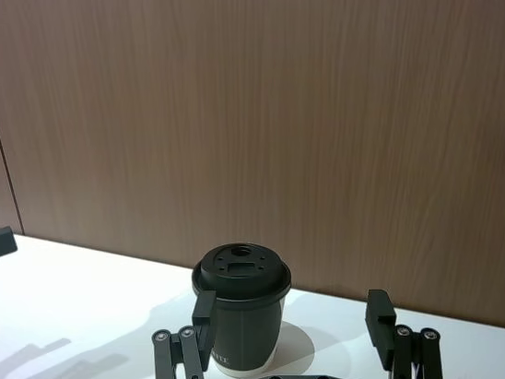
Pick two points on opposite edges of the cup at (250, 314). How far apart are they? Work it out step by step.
Physical size ≈ 11.9 cm
Edges: (231, 245), (266, 367)
Size in pixels = √((266 - 231)² + (367 - 245)²) = 127 px
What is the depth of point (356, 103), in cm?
37.5
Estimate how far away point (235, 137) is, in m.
0.434
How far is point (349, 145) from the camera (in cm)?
39.3
